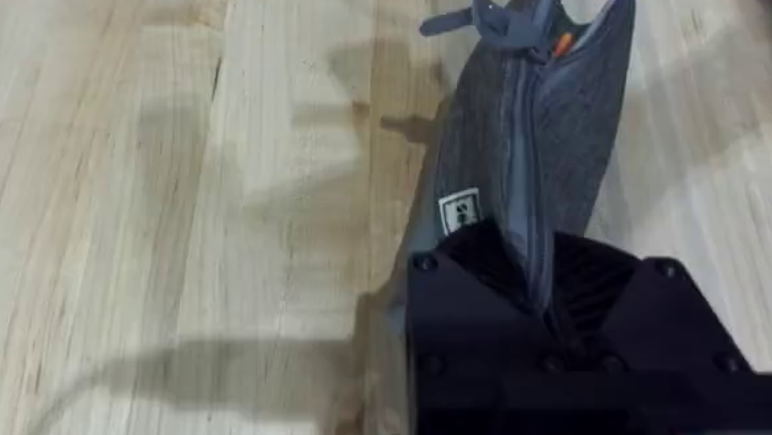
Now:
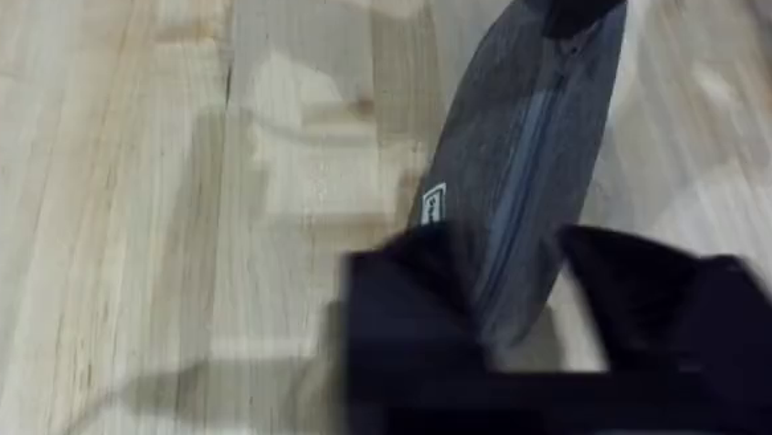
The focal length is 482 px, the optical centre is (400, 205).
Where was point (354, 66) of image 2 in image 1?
[352, 67]
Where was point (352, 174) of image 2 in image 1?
[340, 181]
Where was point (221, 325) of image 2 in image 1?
[185, 334]
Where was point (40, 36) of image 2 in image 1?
[20, 7]
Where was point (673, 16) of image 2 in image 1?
[690, 40]
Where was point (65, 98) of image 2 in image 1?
[40, 77]
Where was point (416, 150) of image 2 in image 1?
[412, 162]
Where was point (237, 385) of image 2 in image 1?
[197, 400]
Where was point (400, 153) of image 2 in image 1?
[396, 162]
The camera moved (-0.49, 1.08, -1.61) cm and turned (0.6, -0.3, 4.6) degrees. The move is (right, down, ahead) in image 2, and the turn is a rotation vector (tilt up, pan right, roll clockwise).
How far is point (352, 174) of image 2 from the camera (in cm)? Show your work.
Same point in image 1: (340, 181)
Lens distortion: small
Without the rotation = (340, 181) rotated by (-0.6, 0.3, -4.6) degrees = (341, 191)
Parallax in y = 191 - 174 = 17 px
Pixels from centre = 191 - 205 = -14 px
Depth = (focal length · move down - pixels from centre · move ahead) / parallax = (482 · 1.08 - (-14) · (-1.61)) / 17 = (520.56 - 22.54) / 17 = 498.02 / 17 = 29.3 cm
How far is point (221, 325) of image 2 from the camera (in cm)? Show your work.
Same point in image 1: (185, 334)
Lens distortion: small
Without the rotation = (185, 334) rotated by (-0.6, 0.3, -4.6) degrees = (199, 356)
Parallax in y = 356 - 325 = 31 px
Pixels from centre = 356 - 205 = 151 px
Depth = (focal length · move down - pixels from centre · move ahead) / parallax = (482 · 1.08 - 151 · (-1.61)) / 31 = (520.56 - (-243.11)) / 31 = 763.67 / 31 = 24.6 cm
